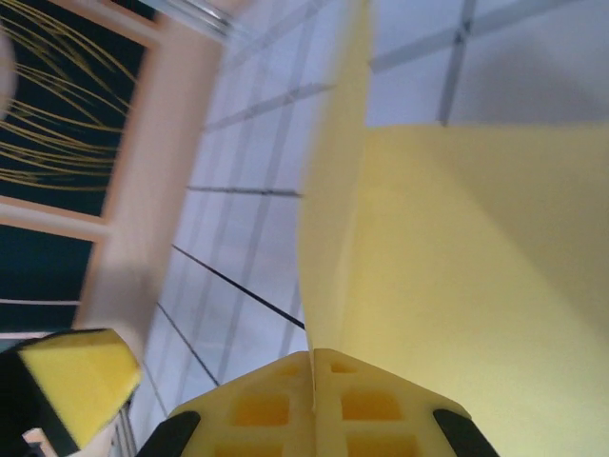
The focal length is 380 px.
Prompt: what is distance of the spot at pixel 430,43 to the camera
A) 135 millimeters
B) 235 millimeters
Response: B

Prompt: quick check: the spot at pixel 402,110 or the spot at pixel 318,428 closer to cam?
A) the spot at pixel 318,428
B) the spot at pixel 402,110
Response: A

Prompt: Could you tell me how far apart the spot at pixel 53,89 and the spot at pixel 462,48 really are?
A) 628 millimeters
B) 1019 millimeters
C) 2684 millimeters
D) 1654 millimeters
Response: A

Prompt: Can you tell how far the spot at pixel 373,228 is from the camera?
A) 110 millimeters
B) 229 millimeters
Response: B

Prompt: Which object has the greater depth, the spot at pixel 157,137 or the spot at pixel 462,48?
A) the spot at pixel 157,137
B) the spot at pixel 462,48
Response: A

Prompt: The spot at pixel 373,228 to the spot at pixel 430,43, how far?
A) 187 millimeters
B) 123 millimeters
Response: B

